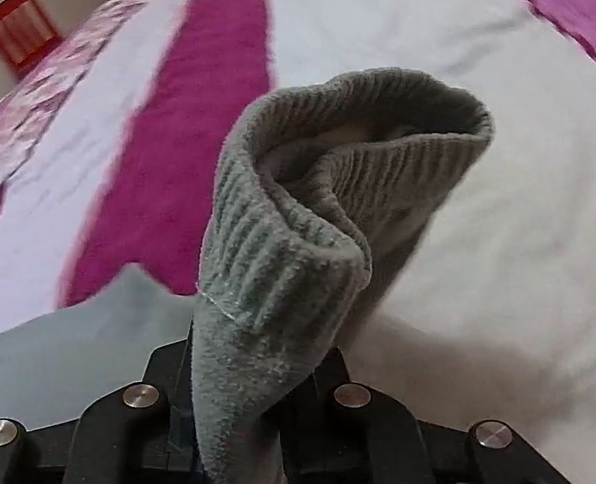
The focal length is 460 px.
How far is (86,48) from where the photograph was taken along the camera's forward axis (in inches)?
36.90

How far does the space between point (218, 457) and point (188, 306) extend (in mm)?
216

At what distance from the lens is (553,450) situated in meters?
0.157

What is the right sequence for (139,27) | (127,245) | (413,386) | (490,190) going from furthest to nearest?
(139,27) → (127,245) → (490,190) → (413,386)

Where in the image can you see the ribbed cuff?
[325,195]

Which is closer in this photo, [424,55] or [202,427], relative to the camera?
[202,427]

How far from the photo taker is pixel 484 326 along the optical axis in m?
0.208

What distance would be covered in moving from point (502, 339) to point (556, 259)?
5.4 cm

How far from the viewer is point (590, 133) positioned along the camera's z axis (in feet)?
0.819

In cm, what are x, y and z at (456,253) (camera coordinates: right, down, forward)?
(8.8, 0.8, 24.3)

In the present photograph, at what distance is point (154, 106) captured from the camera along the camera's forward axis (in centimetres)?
52.5

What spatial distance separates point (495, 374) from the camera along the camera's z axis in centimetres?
19.1

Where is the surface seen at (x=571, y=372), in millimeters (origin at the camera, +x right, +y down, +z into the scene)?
(125, 62, 176)

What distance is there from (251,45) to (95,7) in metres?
3.235

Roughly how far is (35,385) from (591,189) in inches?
15.18

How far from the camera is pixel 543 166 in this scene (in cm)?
25.3

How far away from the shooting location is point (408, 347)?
0.706ft

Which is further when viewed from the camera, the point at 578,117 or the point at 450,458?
the point at 578,117
